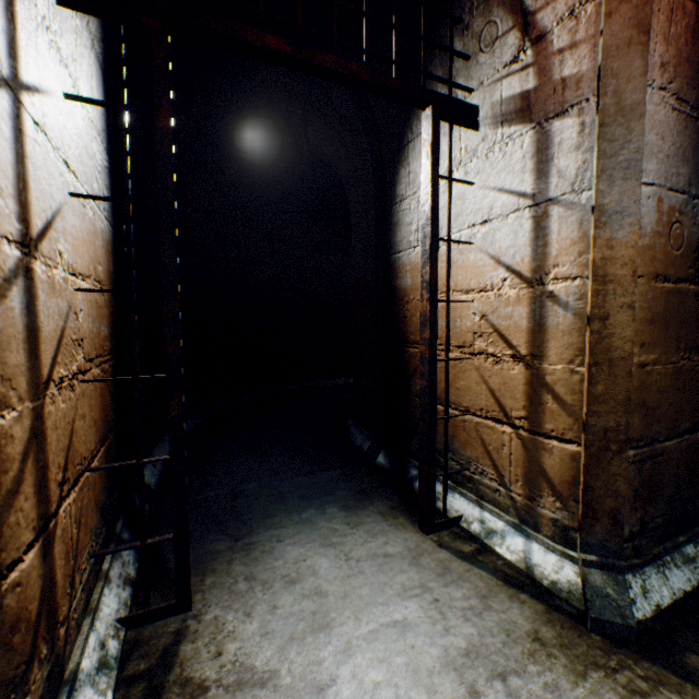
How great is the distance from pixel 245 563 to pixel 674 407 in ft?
6.48

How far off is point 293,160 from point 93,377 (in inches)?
148

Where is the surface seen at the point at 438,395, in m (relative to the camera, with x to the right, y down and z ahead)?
(0.54, 0.28, 2.13)

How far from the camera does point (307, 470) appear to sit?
8.67 ft

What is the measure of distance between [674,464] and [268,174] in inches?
184

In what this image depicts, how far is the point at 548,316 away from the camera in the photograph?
1.46m

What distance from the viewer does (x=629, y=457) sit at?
134 cm

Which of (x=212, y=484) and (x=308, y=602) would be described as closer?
(x=308, y=602)

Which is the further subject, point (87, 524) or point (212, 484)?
point (212, 484)

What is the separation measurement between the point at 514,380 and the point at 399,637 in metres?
1.12

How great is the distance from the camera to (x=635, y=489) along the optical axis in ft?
4.45

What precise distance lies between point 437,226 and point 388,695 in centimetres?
177

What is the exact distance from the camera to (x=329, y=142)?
3.23 metres

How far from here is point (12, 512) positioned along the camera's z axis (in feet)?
2.29

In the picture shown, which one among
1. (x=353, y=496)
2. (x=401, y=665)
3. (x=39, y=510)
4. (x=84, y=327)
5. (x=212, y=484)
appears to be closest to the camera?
(x=39, y=510)

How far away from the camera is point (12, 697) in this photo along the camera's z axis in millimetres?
688

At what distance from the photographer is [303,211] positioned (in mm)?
5340

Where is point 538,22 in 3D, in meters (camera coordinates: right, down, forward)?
(0.77, -1.34, 1.43)

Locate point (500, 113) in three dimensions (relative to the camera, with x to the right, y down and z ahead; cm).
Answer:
(71, -111, 164)

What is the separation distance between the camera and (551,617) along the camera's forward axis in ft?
4.29

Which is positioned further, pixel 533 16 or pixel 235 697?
pixel 533 16

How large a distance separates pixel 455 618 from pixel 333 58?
7.34 ft

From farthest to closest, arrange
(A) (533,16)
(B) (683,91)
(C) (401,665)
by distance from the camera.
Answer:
(A) (533,16)
(B) (683,91)
(C) (401,665)
